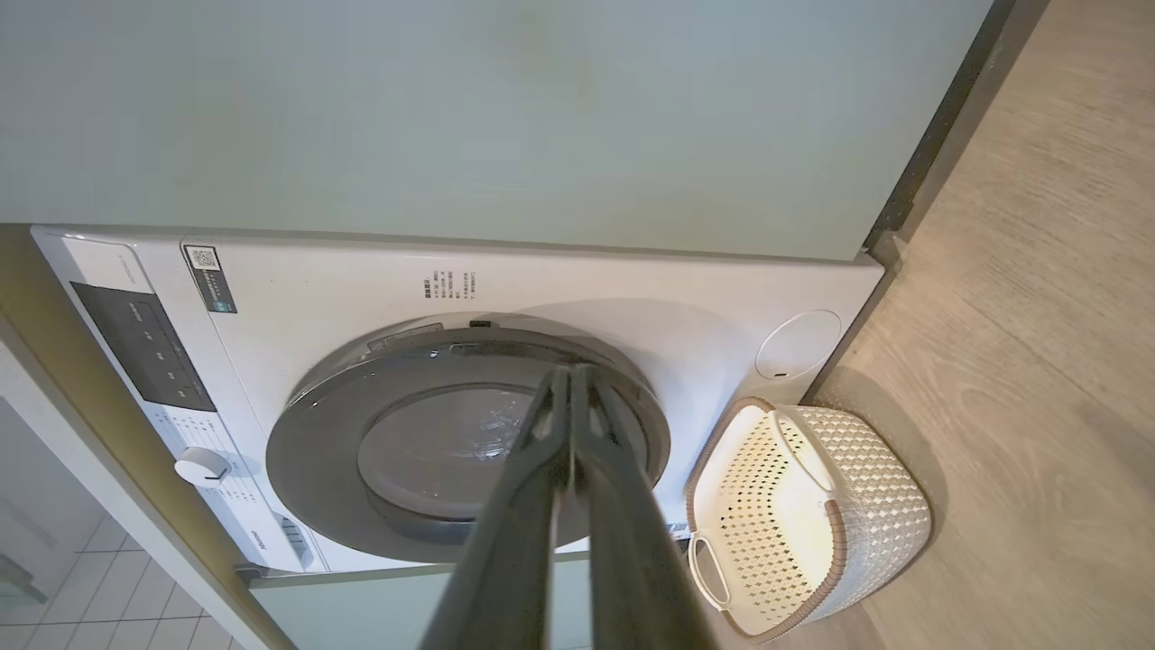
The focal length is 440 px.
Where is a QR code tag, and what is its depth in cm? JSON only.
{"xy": [202, 255], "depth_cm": 33.1}
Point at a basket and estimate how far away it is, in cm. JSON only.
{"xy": [808, 508], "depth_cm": 62.0}
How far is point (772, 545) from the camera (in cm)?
64.2
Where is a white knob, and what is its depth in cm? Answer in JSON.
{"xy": [202, 468], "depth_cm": 47.3}
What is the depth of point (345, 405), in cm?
41.9
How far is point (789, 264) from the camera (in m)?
0.448
